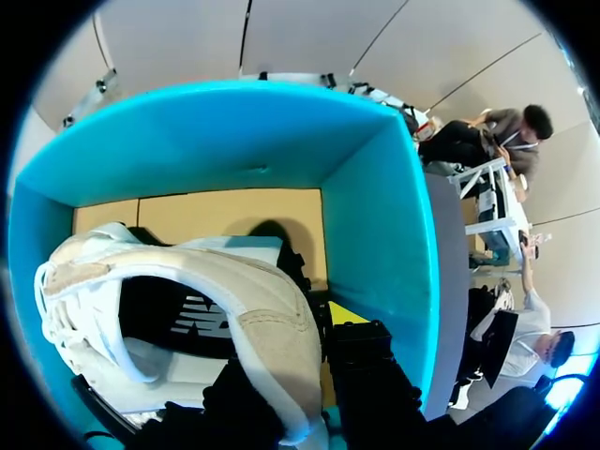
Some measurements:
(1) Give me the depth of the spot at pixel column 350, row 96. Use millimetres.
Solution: The spot at pixel column 350, row 96 sits about 86 millimetres away.
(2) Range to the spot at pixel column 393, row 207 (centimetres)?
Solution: 10.9 centimetres or so.
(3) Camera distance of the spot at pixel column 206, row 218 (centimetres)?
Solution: It's roughly 17.9 centimetres from the lens.
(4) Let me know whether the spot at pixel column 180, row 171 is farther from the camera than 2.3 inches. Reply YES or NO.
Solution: YES.
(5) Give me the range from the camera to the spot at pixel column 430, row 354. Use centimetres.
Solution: Maybe 7.9 centimetres.
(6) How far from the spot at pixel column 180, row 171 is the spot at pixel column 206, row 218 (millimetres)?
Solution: roughly 62 millimetres
